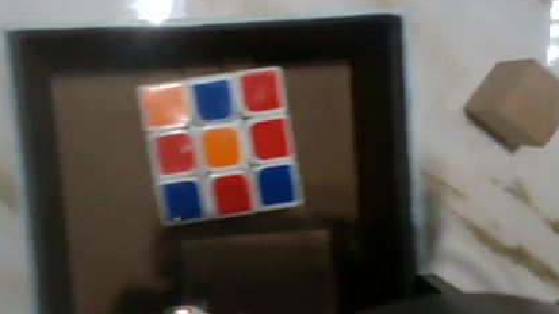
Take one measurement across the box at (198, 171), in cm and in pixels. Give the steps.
True size ~ 14.6 cm
Edge pixels: (26, 190), (407, 150)
Size in the image = sqrt((407 - 26)**2 + (190 - 150)**2) = 383 px
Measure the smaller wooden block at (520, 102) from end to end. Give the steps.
True size ~ 4.0 cm
Edge pixels: (486, 76), (555, 129)
Size in the image = sqrt((555 - 486)**2 + (129 - 76)**2) = 87 px
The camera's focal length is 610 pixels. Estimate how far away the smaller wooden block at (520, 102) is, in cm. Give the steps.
Distance = focal length * true size / size in the image = 610 * 4.0 / 87 = 28.0 cm
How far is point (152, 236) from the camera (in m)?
0.295
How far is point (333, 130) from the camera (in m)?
0.296
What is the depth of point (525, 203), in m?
0.310
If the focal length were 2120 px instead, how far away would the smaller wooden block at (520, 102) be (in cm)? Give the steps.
Distance = focal length * true size / size in the image = 2120 * 4.0 / 87 = 97.5 cm
